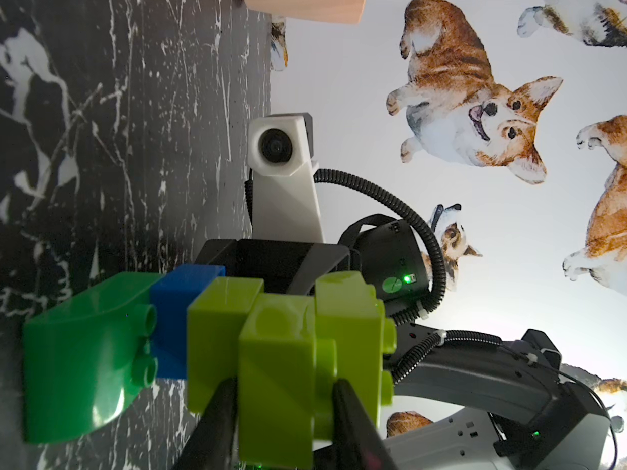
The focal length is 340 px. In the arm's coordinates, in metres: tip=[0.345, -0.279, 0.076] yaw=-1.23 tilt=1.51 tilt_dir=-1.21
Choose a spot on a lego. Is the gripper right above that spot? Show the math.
Lego: at (89, 361)
Going straight down, the gripper lands at: (110, 388)
Error right in the image ~ -0.002 m
Error up in the image ~ 0.011 m
Image right, in the arm's axes = (cos(yaw), sin(yaw)) = (cos(-1.23), sin(-1.23)) = (0.334, -0.942)
Image up, in the arm's axes = (-sin(yaw), cos(yaw)) = (0.942, 0.334)
Move = error right * image right + error up * image up = -0.002 * (0.334, -0.942) + 0.011 * (0.942, 0.334) = (0.010, 0.006) m
Target = tip + move = (0.345, -0.279) + (0.010, 0.006) = (0.355, -0.273) m
Length of the move = sqrt(0.010**2 + 0.006**2) = 0.012 m
Lined up (within 0.02 m)? 0.012 < 0.02, so yes
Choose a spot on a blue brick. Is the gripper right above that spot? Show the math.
Blue brick: at (186, 282)
Going straight down, the gripper lands at: (110, 388)
Error right in the image ~ 0.029 m
Error up in the image ~ 0.013 m
Image right, in the arm's axes = (cos(yaw), sin(yaw)) = (cos(-1.23), sin(-1.23)) = (0.334, -0.942)
Image up, in the arm's axes = (-sin(yaw), cos(yaw)) = (0.942, 0.334)
Move = error right * image right + error up * image up = 0.029 * (0.334, -0.942) + 0.013 * (0.942, 0.334) = (0.022, -0.023) m
Target = tip + move = (0.345, -0.279) + (0.022, -0.023) = (0.367, -0.302) m
Length of the move = sqrt(0.022**2 + (-0.023)**2) = 0.032 m
Lined up (within 0.02 m)? 0.032 >= 0.02, so no
